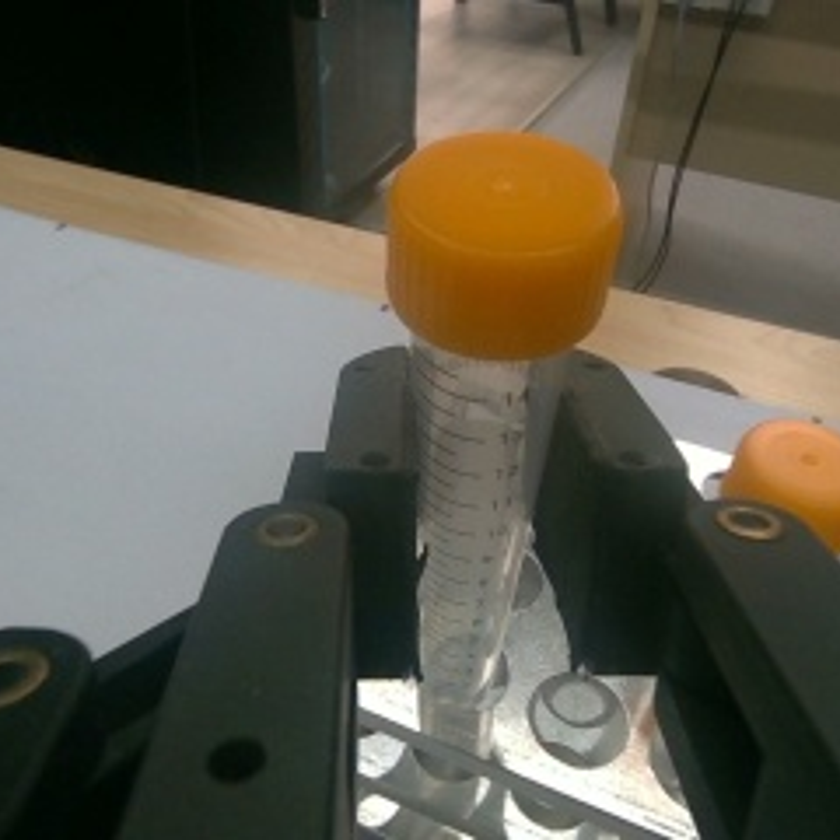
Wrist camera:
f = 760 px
Hey, how wide's the orange cap at x=505, y=204? Give it in centimeters.
2 centimetres
Depth estimate for the orange cap at x=505, y=204, please. Give it in centimeters.
6 centimetres
